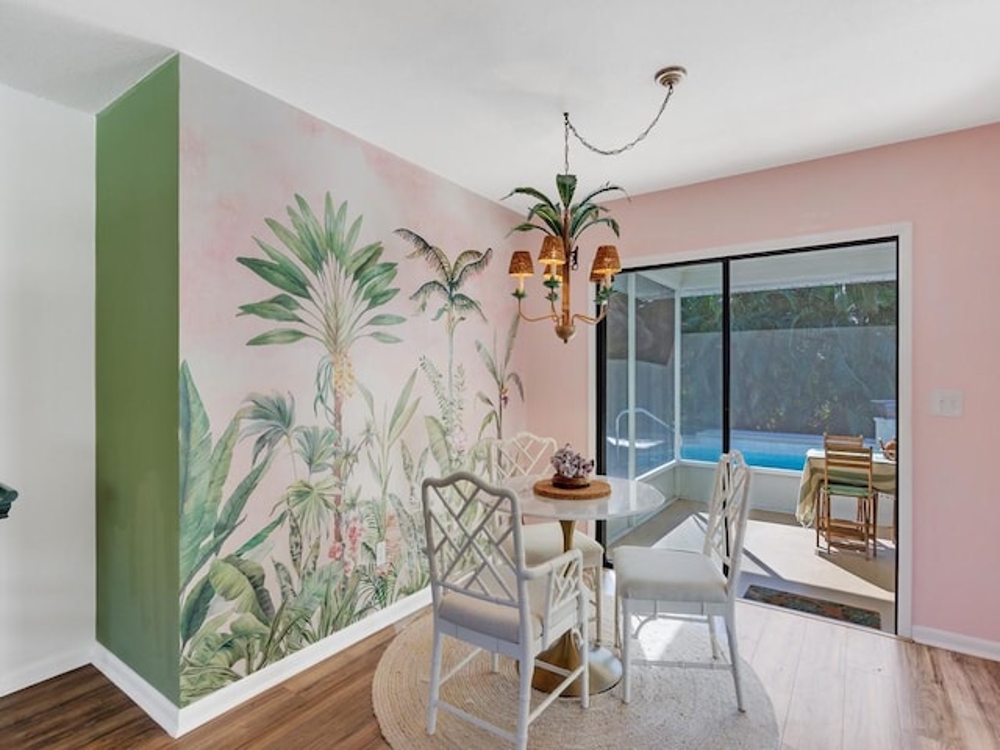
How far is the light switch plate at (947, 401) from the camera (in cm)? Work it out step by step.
Edges: (930, 403), (964, 403)
True size ≈ 17.1 cm
Size in the image = 964 - 930 = 34 px
Focal length ≈ 530 px
Depth = focal length · true size / size in the image = 530 · 17.1 / 34 = 266.6 cm
